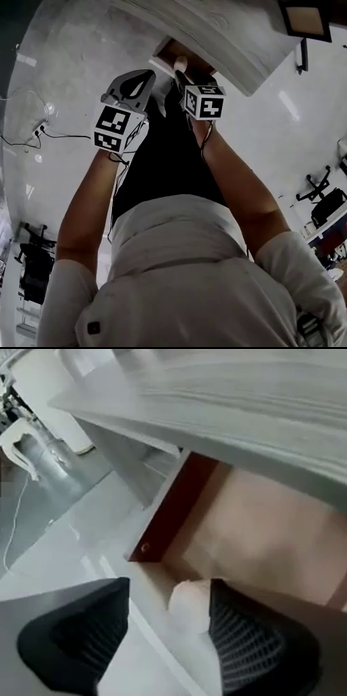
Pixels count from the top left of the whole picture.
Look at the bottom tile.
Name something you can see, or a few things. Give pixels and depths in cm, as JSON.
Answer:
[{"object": "open drawer", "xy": [171, 500], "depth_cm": 19.8}]

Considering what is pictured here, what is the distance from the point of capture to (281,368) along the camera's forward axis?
0.259 ft

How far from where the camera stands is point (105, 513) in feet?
3.38

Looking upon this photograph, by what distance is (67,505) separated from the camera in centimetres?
93.8

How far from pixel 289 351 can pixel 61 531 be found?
3.571 ft

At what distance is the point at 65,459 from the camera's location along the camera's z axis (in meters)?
1.31

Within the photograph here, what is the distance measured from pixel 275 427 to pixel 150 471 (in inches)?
36.16

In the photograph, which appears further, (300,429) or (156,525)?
(156,525)

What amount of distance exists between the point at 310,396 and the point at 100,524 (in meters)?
1.10

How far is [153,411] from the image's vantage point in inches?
3.94

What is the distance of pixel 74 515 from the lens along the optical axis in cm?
93.0

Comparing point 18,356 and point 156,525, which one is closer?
point 156,525

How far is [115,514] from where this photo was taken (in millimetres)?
1075

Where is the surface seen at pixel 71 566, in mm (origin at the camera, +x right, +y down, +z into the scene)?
(-583, 268, 1048)

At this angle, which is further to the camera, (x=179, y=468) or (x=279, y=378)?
(x=179, y=468)

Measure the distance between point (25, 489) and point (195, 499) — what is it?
5.480ft

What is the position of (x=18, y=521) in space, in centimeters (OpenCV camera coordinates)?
(-99.8, 3.6, 105.7)

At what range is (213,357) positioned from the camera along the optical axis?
0.433 feet
